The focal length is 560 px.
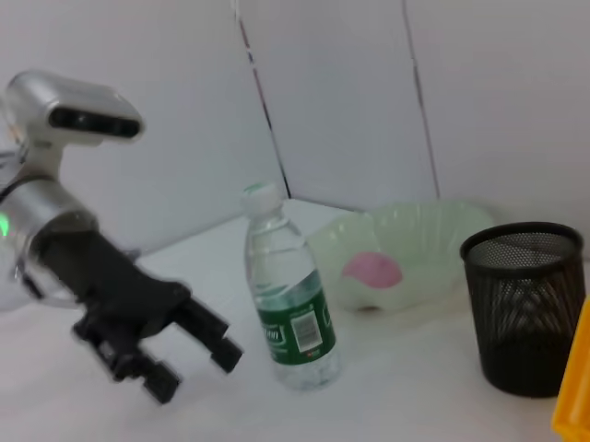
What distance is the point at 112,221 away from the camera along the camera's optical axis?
3.041 feet

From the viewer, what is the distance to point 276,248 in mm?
443

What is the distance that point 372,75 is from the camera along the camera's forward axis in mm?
734

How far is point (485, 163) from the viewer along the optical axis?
0.632 metres

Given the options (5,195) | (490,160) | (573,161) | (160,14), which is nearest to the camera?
(5,195)

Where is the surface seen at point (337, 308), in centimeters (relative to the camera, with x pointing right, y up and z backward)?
(4.0, -9.3, -60.4)

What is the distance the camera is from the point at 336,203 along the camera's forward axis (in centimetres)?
93.8

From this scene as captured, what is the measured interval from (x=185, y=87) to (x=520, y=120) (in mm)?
567

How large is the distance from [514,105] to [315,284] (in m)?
0.289

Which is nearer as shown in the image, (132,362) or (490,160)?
(132,362)

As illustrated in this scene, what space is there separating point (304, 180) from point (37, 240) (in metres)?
0.604

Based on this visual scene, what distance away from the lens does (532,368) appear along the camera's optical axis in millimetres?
394

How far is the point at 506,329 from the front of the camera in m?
0.393

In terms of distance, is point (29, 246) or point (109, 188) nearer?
point (29, 246)

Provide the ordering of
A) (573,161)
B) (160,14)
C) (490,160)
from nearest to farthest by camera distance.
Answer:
(573,161)
(490,160)
(160,14)

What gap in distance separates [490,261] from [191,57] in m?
0.667

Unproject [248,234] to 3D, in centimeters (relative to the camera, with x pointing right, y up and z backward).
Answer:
(-4.3, -1.0, -45.5)

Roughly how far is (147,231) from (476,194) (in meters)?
0.556

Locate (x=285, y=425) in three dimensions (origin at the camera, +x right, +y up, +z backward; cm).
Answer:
(-1.2, -15.9, -43.9)

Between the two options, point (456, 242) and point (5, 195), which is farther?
point (456, 242)

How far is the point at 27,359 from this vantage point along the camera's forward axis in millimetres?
666

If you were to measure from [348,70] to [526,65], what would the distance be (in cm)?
28.1

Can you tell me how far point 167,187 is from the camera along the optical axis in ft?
3.143
